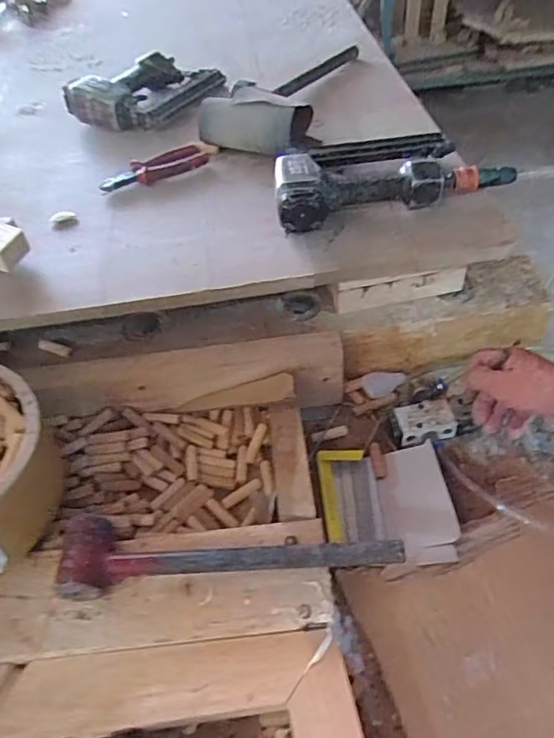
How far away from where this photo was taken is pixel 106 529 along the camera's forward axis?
502 mm

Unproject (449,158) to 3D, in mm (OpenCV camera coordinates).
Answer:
(222, -271, 695)

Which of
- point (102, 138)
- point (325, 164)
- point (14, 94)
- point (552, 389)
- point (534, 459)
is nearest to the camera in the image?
point (552, 389)

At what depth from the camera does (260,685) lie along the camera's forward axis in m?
0.454

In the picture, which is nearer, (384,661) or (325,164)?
(384,661)

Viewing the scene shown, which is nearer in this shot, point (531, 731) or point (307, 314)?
point (531, 731)

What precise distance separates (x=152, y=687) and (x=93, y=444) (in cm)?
28.3

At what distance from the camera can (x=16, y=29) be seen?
3.770 feet

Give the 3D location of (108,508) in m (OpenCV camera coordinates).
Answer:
(-0.186, 0.153, 0.589)

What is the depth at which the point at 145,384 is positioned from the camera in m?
0.637

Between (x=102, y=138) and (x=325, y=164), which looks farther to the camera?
(x=102, y=138)

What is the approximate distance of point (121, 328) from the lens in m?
0.670

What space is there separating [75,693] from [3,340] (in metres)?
0.413

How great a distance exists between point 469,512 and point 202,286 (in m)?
0.381

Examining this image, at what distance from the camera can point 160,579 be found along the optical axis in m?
0.507

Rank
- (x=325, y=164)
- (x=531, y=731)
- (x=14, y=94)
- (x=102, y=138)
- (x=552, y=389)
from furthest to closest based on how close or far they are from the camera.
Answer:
(x=14, y=94)
(x=102, y=138)
(x=325, y=164)
(x=552, y=389)
(x=531, y=731)

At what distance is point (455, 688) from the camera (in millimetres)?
476

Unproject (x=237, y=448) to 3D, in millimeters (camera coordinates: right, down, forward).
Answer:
(-48, 97, 654)

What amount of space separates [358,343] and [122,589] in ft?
1.256

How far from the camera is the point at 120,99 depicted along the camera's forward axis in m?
0.836

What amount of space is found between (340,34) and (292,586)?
1.115 m

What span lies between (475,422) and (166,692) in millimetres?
428

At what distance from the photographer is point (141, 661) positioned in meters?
0.472
